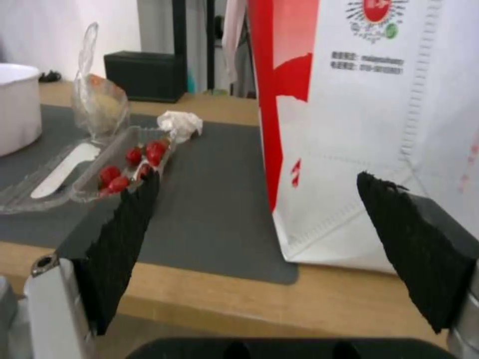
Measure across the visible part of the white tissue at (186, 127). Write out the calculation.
Physical size ≈ 9.0 cm
Endpoints: (159, 127), (202, 127)
Apparent size = 202 − 159 = 43 px
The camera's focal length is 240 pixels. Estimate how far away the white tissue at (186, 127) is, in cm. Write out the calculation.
Depth = focal length × physical size / apparent size = 240 × 9.0 / 43 = 50.2 cm
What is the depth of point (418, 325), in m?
0.225
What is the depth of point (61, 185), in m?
0.352
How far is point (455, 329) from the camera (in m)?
0.075
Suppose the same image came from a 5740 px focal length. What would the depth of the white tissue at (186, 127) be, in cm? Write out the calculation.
Depth = focal length × physical size / apparent size = 5740 × 9.0 / 43 = 1201.4 cm
